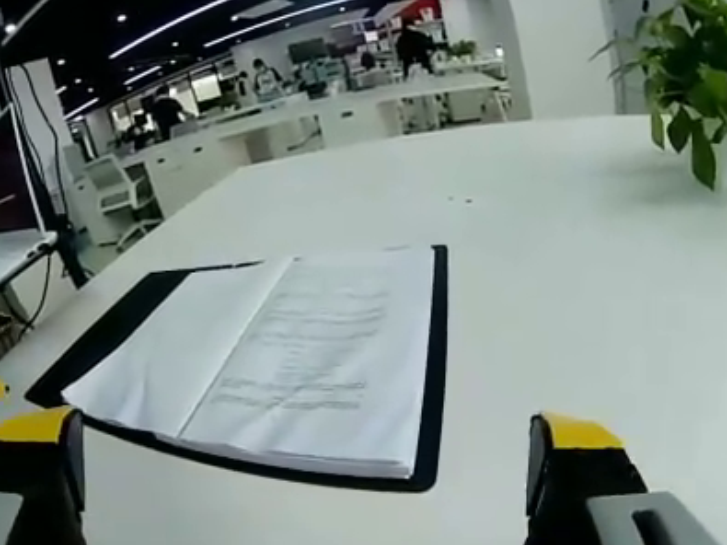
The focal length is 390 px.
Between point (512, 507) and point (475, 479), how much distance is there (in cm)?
3.3

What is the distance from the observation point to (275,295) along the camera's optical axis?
43.4 centimetres

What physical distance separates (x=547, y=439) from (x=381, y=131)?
251.7cm

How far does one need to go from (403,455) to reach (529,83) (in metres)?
2.792

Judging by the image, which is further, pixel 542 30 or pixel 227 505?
pixel 542 30

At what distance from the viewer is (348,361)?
317mm

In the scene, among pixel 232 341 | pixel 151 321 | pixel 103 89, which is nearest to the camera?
pixel 232 341

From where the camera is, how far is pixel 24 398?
0.337m

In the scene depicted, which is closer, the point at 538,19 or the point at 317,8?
the point at 538,19

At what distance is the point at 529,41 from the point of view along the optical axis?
7.132 ft

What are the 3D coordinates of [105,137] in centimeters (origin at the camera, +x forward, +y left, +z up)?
(453.9, 373.5, 199.5)

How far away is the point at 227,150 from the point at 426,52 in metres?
2.754

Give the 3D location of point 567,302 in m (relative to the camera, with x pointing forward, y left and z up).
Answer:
(0.337, -0.198, -0.031)

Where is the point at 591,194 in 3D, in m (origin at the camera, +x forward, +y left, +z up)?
(0.521, -0.360, 0.113)

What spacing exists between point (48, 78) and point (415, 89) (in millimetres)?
4337

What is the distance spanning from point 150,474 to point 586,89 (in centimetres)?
309.8

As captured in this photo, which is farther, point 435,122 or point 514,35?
point 435,122

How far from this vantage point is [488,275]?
0.407 metres

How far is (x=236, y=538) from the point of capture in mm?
199

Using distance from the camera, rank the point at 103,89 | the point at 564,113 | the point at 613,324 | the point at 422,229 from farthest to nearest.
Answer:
1. the point at 103,89
2. the point at 564,113
3. the point at 422,229
4. the point at 613,324

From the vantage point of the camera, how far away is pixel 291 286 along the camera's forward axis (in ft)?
1.464

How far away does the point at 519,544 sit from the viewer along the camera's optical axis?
16.9cm

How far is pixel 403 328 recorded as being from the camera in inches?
13.52
